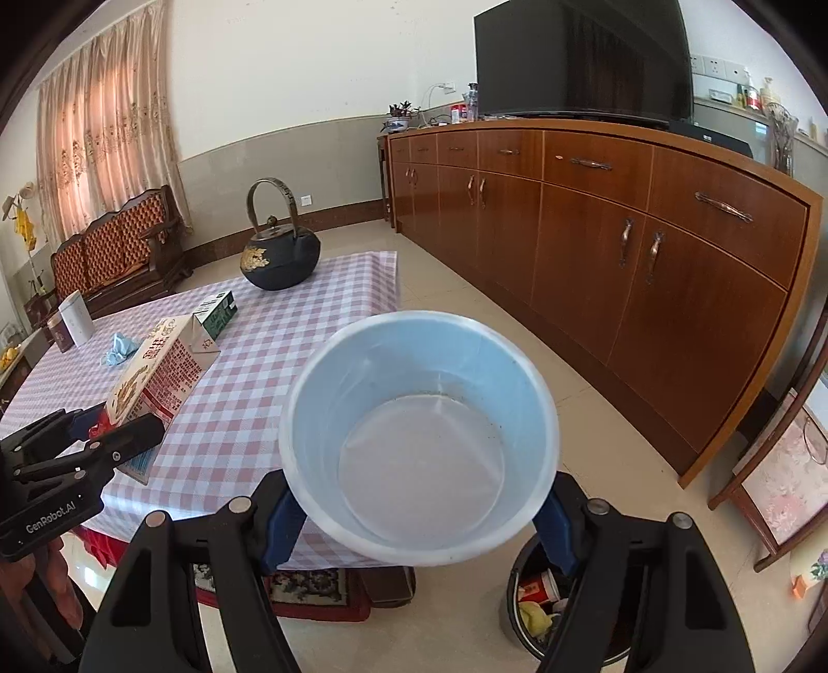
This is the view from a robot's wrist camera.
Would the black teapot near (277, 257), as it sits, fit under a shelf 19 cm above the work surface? Yes
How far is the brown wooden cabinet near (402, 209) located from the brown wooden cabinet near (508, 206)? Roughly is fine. 120 cm
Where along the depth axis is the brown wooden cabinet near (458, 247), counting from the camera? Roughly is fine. It's 147 cm away.
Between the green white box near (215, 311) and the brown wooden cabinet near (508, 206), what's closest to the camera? The closer one is the green white box.
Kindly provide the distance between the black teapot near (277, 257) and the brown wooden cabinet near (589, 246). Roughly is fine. That's roughly 76 cm.
